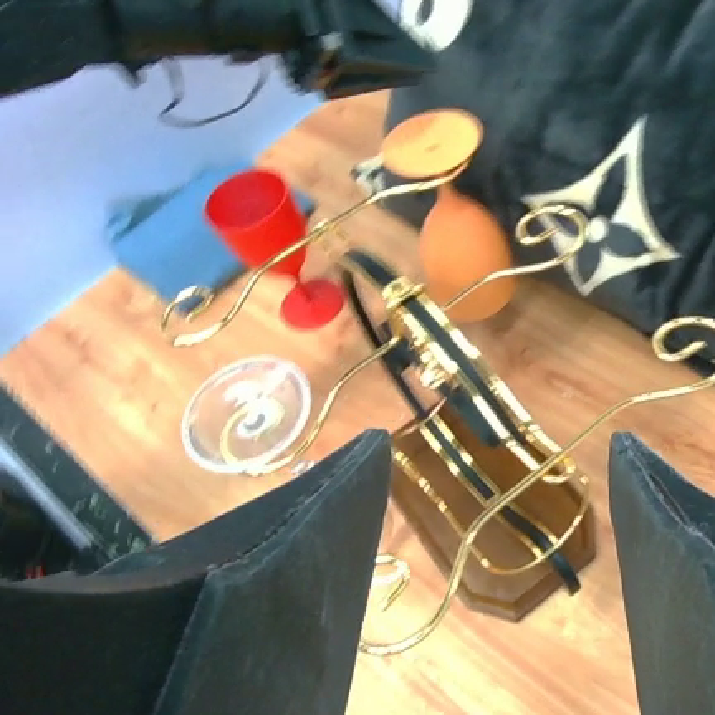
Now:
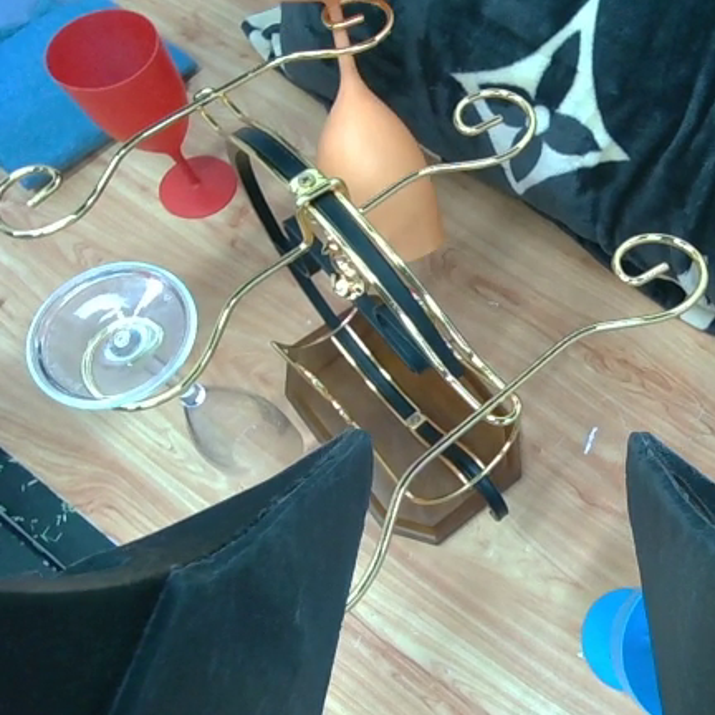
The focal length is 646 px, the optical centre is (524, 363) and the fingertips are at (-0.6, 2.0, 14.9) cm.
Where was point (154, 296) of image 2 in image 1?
[279, 382]
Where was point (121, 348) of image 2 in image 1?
[250, 425]
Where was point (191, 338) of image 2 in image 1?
[304, 416]
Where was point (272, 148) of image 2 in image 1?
[370, 266]
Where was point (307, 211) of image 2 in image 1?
[395, 313]
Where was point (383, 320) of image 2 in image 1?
[458, 401]
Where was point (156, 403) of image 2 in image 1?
[273, 469]
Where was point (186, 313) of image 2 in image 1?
[302, 397]
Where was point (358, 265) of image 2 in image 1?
[438, 356]
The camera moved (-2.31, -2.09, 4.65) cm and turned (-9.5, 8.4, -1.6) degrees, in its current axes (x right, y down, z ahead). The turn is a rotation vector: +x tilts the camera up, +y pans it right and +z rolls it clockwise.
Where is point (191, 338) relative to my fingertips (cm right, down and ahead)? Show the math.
Match in image 1: (304, 416)
Lens distortion: small
Corrected for the turn = (304, 416) rotated by (9.5, -8.4, 1.6) degrees = (191, 300)
Disparity in y = 300 - 338 = -38 px
Pixels from centre = 300 - 363 = -63 px
Depth = (focal length * move down - pixels from centre * move ahead) / disparity = (646 * (-2.09) - (-63) * 4.65) / (-38) = (-1350.14 - (-292.95)) / (-38) = -1057.19 / (-38) = 27.8 cm
Right of the camera = (x - centre x) * depth / focal length = (191 - 524) * 27.8 / 646 = -14.3 cm
Down from the camera = (y - centre y) * depth / focal length = (338 - 363) * 27.8 / 646 = -1.1 cm
Offset = (right, down, depth) - fingertips = (-14.3, -1.1, 27.8) - (-0.6, 2.0, 14.9) = (-13.7, -3.1, 12.9) cm
Between the fingers? no
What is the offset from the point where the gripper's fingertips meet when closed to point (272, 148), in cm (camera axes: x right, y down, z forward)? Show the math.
Match in image 1: (370, 266)
Lens distortion: small, but the parallax is too slight for a reliable depth
Depth by eye: about 31.7 cm
Right of the camera: about -12.5 cm
Down from the camera: about -10.7 cm
Offset = (right, down, depth) - fingertips = (-12.5, -10.7, 31.7) - (-0.6, 2.0, 14.9) = (-11.9, -12.7, 16.8) cm
Between the fingers? no
